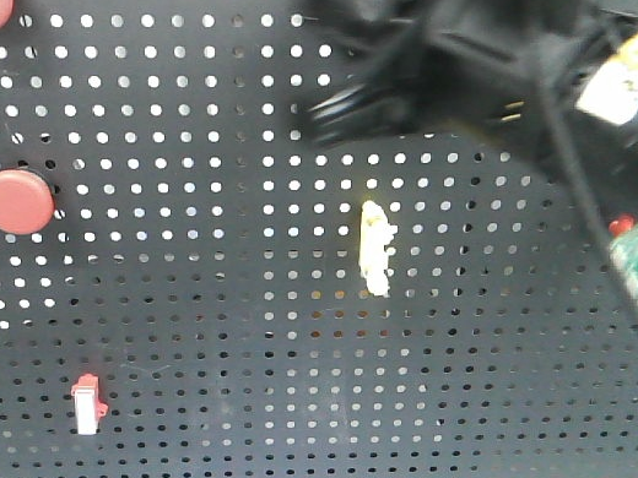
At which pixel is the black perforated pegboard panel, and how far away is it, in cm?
(131, 288), 39.1 cm
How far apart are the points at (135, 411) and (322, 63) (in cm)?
27.5
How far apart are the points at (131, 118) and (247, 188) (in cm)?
7.8
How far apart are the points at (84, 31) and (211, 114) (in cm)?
8.0
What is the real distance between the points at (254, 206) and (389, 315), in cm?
12.1
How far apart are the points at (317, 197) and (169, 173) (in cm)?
9.0
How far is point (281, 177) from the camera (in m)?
0.364
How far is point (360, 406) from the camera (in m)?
0.440
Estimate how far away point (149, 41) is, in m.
0.325
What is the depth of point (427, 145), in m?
0.358
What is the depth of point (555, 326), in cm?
41.9
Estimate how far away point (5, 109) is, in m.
0.339
